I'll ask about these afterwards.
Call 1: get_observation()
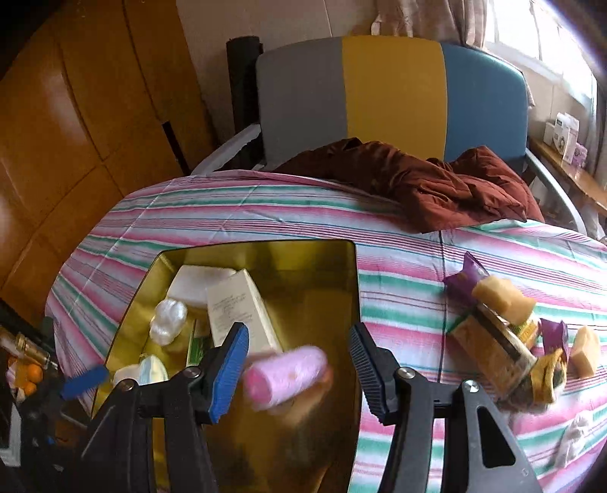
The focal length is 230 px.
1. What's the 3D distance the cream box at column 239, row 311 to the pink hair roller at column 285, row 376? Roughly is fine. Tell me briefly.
Estimated: 81 mm.
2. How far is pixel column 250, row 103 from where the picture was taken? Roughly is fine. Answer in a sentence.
It's about 882 mm away.
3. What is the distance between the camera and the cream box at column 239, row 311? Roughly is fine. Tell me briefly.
Maybe 209 mm.
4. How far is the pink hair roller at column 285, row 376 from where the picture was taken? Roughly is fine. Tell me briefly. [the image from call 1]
Looks like 153 mm.
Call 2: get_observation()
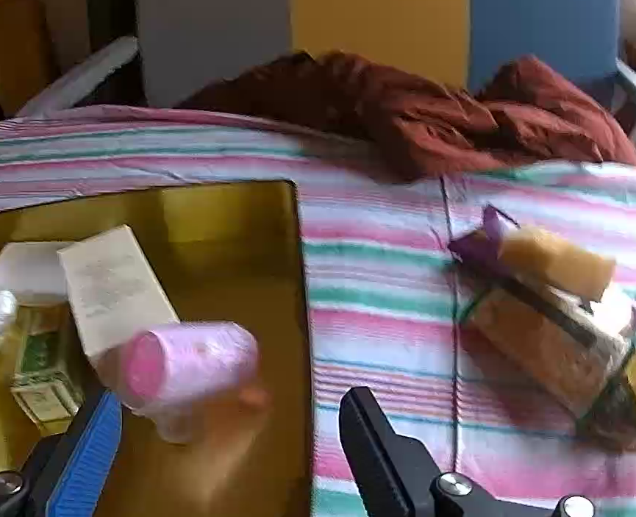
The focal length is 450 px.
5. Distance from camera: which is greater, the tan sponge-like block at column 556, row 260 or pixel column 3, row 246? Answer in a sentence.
It would be pixel column 3, row 246.
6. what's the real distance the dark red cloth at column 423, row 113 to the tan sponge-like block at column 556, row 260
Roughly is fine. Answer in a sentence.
It's about 212 mm.
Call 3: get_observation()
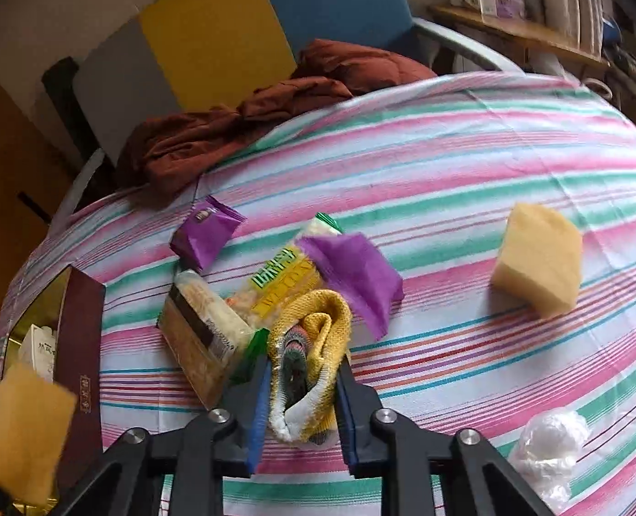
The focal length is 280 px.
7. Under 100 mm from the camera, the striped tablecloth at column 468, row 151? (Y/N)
N
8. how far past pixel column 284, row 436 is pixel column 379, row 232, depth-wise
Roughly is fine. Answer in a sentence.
Depth difference is 113 mm.
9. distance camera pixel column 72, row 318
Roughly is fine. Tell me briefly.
182 mm or so.
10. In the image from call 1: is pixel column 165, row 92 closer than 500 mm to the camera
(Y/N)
N
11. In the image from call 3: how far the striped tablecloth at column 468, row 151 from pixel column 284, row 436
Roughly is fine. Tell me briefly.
approx 268 mm
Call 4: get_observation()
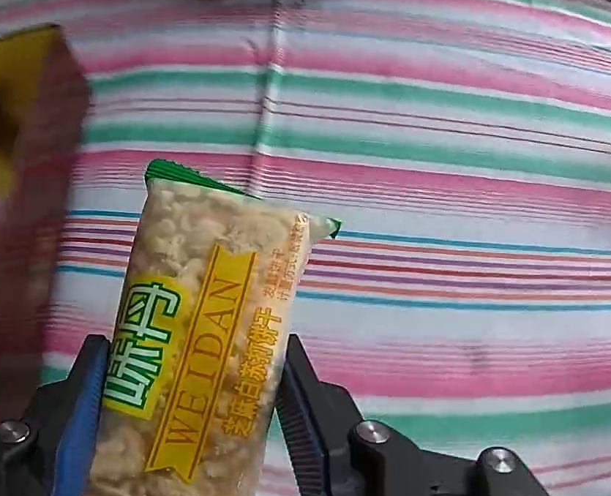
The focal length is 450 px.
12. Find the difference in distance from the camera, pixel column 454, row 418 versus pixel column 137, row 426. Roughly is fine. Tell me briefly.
69 mm more distance.
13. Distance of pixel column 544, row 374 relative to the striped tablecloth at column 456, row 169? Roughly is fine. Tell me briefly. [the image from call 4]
Roughly 110 mm.
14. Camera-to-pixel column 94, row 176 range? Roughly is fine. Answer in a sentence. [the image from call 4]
That's 213 mm.
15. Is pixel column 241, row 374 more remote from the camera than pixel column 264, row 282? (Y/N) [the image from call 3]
N
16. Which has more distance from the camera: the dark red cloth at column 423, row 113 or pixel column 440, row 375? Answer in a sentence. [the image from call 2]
It's the dark red cloth at column 423, row 113.
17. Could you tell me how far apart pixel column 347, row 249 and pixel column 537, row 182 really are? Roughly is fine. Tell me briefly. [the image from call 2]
Close to 226 mm.
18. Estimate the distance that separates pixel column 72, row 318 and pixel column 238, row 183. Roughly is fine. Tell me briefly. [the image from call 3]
~218 mm
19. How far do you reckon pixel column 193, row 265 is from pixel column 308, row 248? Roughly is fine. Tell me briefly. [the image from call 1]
Somewhere around 172 mm.
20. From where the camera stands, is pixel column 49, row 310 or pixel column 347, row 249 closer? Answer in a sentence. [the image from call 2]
Pixel column 49, row 310 is closer.
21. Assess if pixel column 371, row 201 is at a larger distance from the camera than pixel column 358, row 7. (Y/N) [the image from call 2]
N
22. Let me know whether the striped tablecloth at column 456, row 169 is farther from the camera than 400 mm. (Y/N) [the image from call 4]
N
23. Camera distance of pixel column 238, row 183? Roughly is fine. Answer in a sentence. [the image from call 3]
It's 277 mm away.
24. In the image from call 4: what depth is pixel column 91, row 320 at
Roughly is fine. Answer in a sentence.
The depth is 175 mm.
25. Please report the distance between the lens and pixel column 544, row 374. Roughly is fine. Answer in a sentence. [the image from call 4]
I'd estimate 174 mm.
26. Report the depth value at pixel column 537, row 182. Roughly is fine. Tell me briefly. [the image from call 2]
Close to 411 mm.
